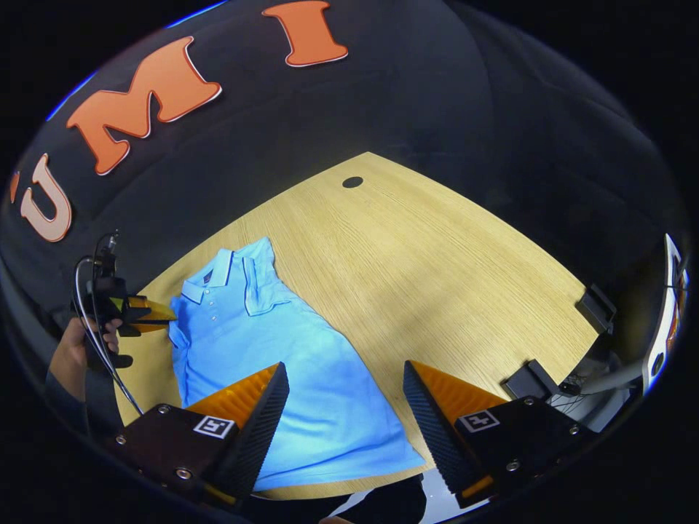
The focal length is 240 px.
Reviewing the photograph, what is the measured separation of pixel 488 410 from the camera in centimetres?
6.3

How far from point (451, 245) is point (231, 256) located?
0.448 meters

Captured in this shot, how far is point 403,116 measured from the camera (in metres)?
0.561

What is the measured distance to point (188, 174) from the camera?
0.416 metres

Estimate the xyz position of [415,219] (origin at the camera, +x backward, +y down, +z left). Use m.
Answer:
(-0.404, -0.087, -0.119)

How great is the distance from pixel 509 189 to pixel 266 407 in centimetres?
93.2

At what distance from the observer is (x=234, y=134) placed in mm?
400

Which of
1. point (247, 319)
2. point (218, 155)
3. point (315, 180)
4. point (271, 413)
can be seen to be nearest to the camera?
point (271, 413)

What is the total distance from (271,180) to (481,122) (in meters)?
0.690

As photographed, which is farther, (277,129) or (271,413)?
(277,129)

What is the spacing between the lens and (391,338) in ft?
0.906

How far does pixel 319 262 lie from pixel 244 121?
39.4 cm

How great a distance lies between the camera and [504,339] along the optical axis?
0.226 metres

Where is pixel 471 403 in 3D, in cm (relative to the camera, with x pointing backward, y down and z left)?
(-7.8, 7.3, -5.7)

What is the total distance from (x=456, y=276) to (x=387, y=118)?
556mm

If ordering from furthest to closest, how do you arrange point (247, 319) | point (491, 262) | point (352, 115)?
point (352, 115)
point (247, 319)
point (491, 262)

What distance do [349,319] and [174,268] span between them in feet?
1.909

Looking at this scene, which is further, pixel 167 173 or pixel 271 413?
pixel 167 173

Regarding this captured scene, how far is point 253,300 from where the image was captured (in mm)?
364

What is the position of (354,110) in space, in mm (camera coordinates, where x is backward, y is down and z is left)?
(-490, -447, -18)

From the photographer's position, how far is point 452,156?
0.688 metres

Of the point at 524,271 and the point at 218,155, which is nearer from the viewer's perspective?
the point at 524,271

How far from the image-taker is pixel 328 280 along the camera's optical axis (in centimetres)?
37.0
